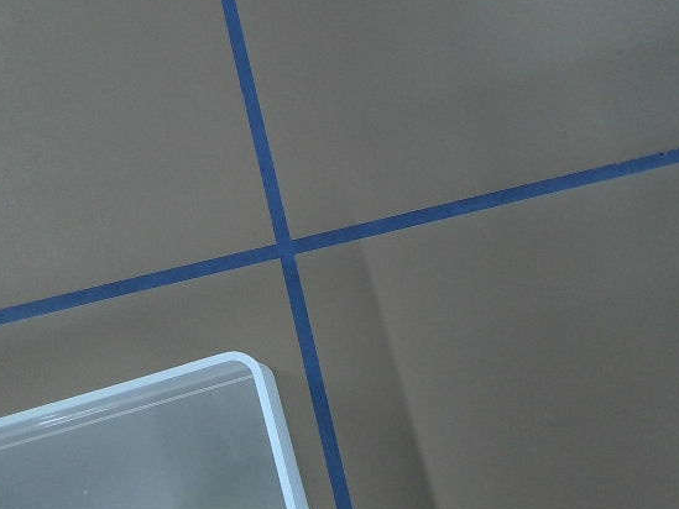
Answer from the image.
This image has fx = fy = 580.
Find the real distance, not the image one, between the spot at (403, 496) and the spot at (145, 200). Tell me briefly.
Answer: roughly 25.9 centimetres
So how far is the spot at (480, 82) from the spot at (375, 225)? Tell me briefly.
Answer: roughly 12.5 centimetres
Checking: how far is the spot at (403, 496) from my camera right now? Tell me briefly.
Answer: 36.6 centimetres, roughly.
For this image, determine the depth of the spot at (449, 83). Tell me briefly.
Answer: 40.1 centimetres or so.
